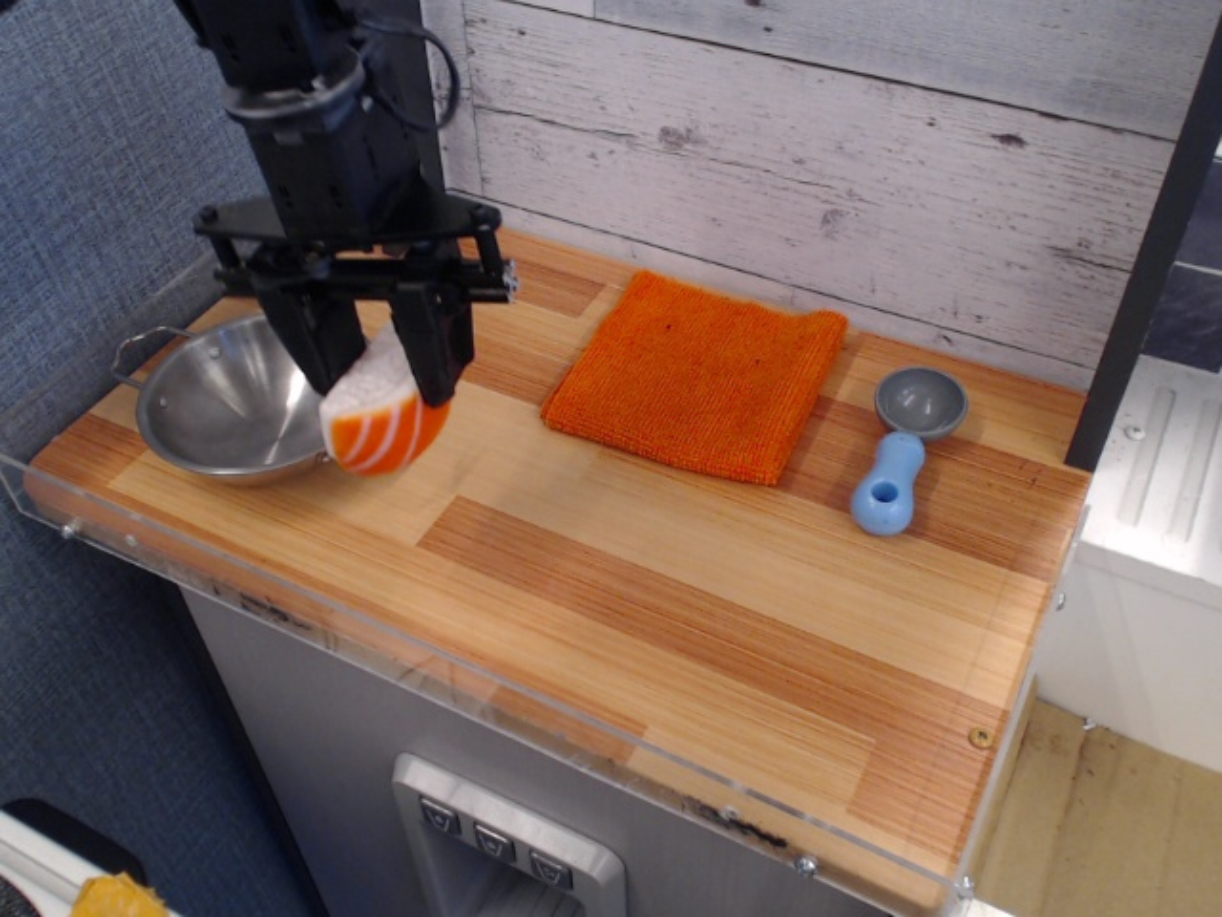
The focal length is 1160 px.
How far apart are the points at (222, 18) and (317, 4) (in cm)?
2.5
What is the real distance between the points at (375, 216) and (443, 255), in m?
0.023
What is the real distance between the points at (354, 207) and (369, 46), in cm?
4.7
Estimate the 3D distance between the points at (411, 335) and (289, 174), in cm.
5.9
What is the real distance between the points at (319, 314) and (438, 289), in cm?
5.1
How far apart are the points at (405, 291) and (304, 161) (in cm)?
4.7
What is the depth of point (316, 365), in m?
0.382
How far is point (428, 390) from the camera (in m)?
0.378
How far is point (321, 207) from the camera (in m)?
0.338
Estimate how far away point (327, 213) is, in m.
0.339
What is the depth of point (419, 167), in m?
0.369
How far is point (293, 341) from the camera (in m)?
0.375
